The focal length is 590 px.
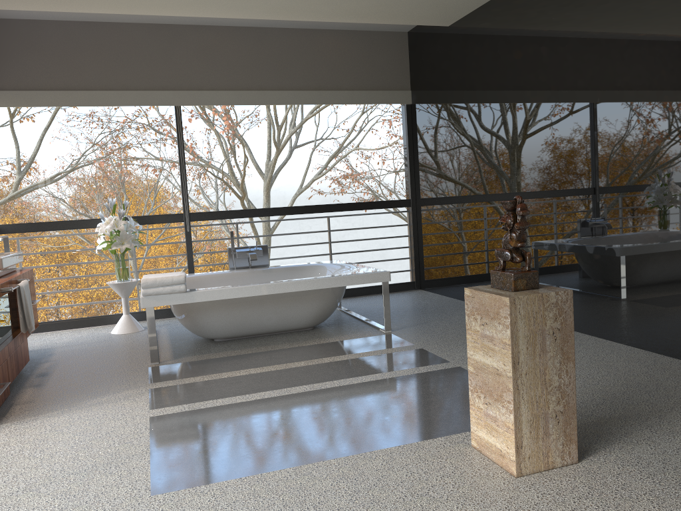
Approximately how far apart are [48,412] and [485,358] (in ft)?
8.24

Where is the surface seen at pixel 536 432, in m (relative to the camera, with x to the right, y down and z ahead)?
(0.75, 0.71, 2.27)

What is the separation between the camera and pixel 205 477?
242cm

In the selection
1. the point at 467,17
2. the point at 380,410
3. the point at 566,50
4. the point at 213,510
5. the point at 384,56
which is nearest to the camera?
the point at 213,510

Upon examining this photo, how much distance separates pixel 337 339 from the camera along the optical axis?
15.5 feet

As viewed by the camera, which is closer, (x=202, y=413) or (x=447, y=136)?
(x=202, y=413)

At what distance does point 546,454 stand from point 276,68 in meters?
5.12

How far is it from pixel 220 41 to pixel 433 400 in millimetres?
4559

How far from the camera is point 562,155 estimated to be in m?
4.47

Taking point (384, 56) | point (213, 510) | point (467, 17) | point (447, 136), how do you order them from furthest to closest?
point (384, 56)
point (447, 136)
point (467, 17)
point (213, 510)

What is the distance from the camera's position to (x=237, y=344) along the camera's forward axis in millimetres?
4758

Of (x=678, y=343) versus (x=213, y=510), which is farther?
(x=678, y=343)

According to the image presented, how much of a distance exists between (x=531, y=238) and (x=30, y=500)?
3.98 m

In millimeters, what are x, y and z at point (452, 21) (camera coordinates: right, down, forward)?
(1096, -2229, 5769)

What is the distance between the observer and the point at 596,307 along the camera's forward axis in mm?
4264

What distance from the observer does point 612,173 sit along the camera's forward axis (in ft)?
13.2

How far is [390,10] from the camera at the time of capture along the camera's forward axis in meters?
5.31

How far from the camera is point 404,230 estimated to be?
9.02 metres

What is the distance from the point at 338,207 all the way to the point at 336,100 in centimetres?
119

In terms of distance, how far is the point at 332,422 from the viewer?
2.95m

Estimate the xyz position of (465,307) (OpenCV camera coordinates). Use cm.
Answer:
(53, 24, 251)

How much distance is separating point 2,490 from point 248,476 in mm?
1015
